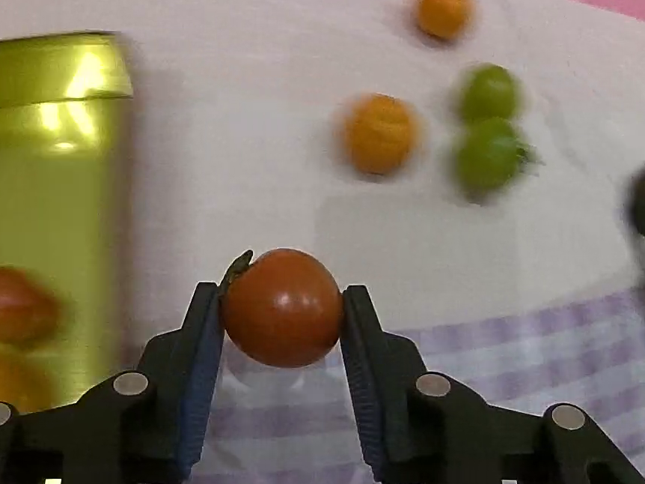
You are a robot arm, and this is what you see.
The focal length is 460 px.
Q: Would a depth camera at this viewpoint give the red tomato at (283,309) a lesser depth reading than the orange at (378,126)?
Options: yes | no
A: yes
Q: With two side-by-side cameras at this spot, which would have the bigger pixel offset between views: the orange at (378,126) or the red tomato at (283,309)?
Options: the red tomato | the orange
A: the red tomato
